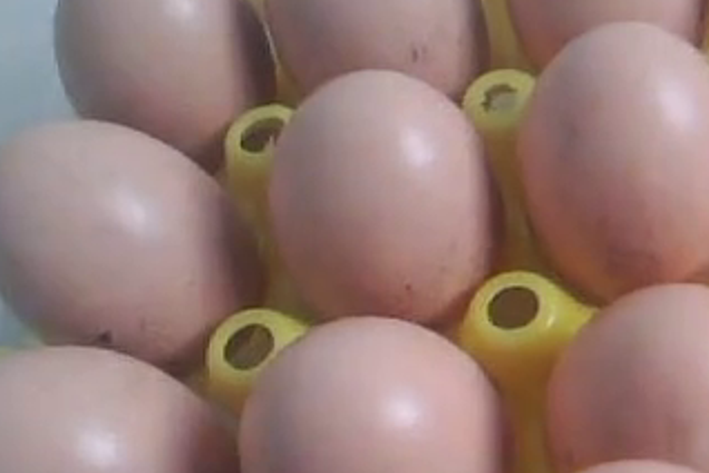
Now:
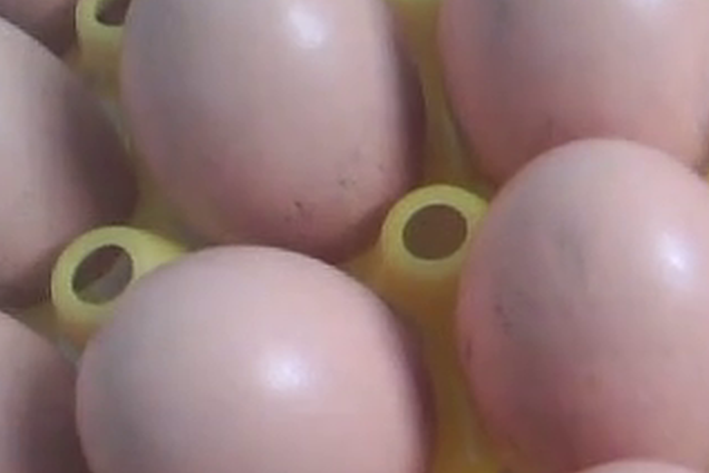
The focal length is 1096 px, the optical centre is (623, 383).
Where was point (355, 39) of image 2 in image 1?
[452, 158]
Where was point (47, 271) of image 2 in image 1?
[204, 344]
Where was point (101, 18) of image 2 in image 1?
[244, 147]
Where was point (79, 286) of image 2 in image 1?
[228, 356]
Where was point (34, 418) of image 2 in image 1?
[198, 457]
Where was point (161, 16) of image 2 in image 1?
[304, 144]
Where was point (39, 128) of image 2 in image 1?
[200, 233]
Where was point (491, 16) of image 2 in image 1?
[559, 138]
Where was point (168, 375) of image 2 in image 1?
[312, 414]
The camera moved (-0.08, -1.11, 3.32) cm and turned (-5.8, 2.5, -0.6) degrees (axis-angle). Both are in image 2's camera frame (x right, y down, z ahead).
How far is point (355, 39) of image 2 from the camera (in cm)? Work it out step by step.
Match in image 1: (452, 158)
Lens distortion: small
Corrected for the turn = (452, 158) rotated by (5.8, -2.5, 0.6) degrees = (400, 35)
Disparity in x = 400 - 355 = 45 px
Pixels from centre = 400 - 623 = -223 px
Depth = (focal length * move right - pixels from centre * move ahead) / disparity = (1096 * (-0.08) - (-223) * 3.32) / 45 = (-87.68 - (-740.36)) / 45 = 652.68 / 45 = 14.5 cm
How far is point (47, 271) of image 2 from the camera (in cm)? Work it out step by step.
Match in image 1: (204, 344)
Lens distortion: too large to triangulate
Depth by eye: about 16.3 cm
